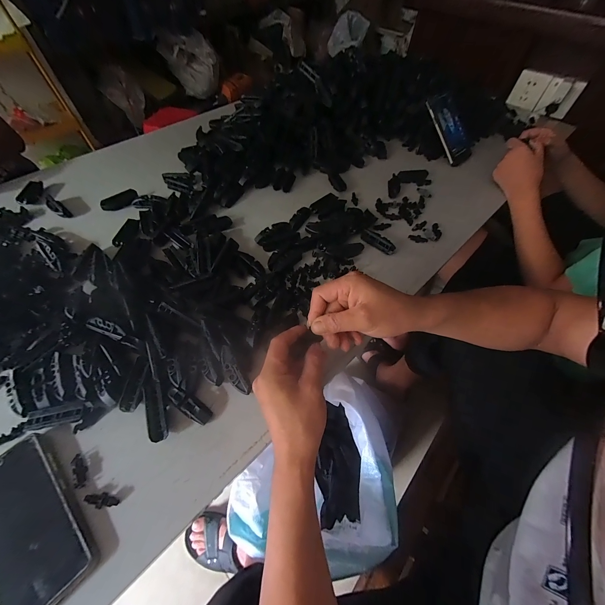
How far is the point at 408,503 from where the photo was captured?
52.4 cm

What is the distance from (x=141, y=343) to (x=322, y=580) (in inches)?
13.34

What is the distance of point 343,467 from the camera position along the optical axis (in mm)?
627

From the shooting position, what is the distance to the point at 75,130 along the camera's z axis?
118.4 cm

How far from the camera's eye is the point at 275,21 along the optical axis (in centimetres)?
166.9

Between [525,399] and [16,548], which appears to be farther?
[525,399]

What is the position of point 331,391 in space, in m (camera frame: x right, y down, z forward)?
(0.057, 0.174, 0.512)

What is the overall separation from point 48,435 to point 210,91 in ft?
6.168

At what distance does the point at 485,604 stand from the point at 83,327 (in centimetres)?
62.4

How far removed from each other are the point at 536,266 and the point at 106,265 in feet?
2.643

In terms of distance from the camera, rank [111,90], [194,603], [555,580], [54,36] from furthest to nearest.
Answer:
1. [111,90]
2. [54,36]
3. [194,603]
4. [555,580]

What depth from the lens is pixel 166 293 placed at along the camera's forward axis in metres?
0.400

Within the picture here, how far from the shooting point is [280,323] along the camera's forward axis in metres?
0.394

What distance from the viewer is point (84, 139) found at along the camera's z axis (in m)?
1.196

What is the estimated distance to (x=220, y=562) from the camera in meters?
0.609

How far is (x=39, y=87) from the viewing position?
1062 millimetres

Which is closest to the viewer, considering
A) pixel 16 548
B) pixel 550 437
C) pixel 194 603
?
pixel 16 548

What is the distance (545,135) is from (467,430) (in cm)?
63.9

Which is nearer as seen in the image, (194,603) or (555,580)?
(555,580)

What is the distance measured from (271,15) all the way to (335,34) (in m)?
0.533

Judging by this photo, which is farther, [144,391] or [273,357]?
[144,391]

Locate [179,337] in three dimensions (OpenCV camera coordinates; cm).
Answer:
(-17.3, 4.9, 36.7)

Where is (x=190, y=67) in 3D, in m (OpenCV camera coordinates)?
(-0.613, -1.284, 1.426)
